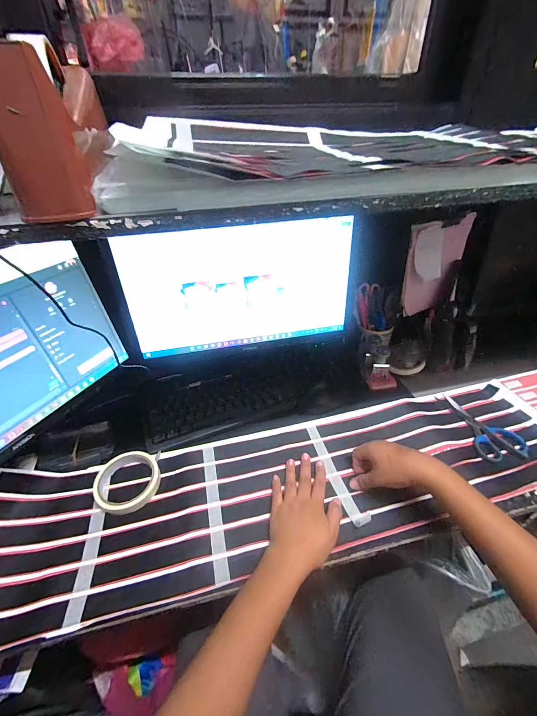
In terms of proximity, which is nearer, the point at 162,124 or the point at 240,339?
the point at 162,124

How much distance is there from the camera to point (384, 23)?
148.6cm

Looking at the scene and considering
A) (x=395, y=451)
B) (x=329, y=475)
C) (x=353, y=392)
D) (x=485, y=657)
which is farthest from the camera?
(x=485, y=657)

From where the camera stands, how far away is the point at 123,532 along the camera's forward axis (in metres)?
0.427

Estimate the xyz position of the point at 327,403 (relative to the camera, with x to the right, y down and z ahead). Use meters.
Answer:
(0.119, 0.091, 0.608)

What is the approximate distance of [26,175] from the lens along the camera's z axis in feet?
0.720

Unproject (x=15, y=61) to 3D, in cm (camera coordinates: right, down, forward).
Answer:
(-15.8, -18.5, 18.8)

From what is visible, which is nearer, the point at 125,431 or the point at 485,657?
the point at 125,431

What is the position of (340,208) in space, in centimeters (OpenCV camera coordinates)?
(6.8, -14.1, 28.5)

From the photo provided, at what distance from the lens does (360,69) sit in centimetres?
158.6

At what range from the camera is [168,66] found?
1.333 meters

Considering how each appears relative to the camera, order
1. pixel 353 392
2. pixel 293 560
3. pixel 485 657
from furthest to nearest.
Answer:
pixel 485 657 → pixel 353 392 → pixel 293 560

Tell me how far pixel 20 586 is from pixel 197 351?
1.324ft

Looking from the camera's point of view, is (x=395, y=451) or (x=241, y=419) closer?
(x=395, y=451)

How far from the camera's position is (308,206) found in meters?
0.275

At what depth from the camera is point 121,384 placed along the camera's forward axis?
1.740 ft

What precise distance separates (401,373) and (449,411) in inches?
4.43

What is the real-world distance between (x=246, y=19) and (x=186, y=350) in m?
1.629

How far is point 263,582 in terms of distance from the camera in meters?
0.344

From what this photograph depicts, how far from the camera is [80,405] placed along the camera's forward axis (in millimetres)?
492

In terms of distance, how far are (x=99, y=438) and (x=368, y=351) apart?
0.545 metres

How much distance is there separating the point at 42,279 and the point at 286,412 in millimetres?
446

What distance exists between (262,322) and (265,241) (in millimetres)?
151
